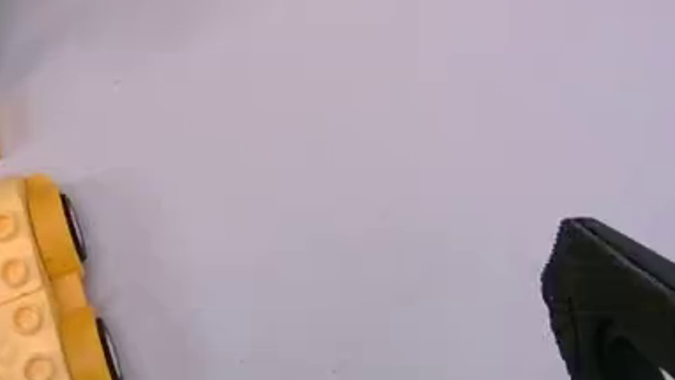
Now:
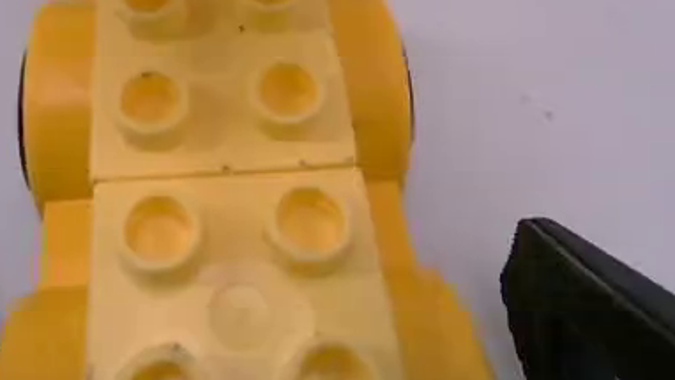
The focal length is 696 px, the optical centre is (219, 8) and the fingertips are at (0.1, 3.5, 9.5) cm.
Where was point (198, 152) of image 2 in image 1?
out of view
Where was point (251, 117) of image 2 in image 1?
[2, 282]
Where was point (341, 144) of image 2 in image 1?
[35, 282]
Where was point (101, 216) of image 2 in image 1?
out of view
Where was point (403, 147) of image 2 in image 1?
[72, 261]
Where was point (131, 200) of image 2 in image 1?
out of view
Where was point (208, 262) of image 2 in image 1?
out of view
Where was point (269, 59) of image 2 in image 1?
[5, 257]
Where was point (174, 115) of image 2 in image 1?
out of view
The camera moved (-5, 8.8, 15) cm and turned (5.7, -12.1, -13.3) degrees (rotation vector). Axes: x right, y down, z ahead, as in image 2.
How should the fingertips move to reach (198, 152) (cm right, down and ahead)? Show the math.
Match in image 1: out of view, so can't triangulate
Depth ≈ 8.2 cm
Right of the camera = (x - centre x) · depth / focal length = (198 - 219) · 8.2 / 696 = -0.2 cm
Down from the camera = (y - centre y) · depth / focal length = (152 - 8) · 8.2 / 696 = 1.7 cm
From the fingertips = (right, down, depth) - fingertips = (-0.2, 1.7, 8.2) - (0.1, 3.5, 9.5) = (-0.3, -1.8, -1.3) cm
Between the fingers? no
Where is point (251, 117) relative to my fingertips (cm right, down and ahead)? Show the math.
Match in image 1: (2, 282)
Lens distortion: small
With the camera's turn undone = (2, 282) rotated by (-5.7, 12.1, 13.3) degrees = (85, 307)
Shift in y = 307 - 117 = 190 px
Pixels from centre = 307 - 8 = 299 px
Depth = (focal length · move down - pixels from centre · move ahead) / shift = (696 · 8.8 - 299 · 15) / 190 = (6124.8 - 4485) / 190 = 1639.8 / 190 = 8.6 cm
Right of the camera = (x - centre x) · depth / focal length = (251 - 219) · 8.6 / 696 = 0.4 cm
Down from the camera = (y - centre y) · depth / focal length = (117 - 8) · 8.6 / 696 = 1.3 cm
From the fingertips = (right, down, depth) - fingertips = (0.4, 1.3, 8.6) - (0.1, 3.5, 9.5) = (0.3, -2.2, -0.9) cm
Between the fingers? no
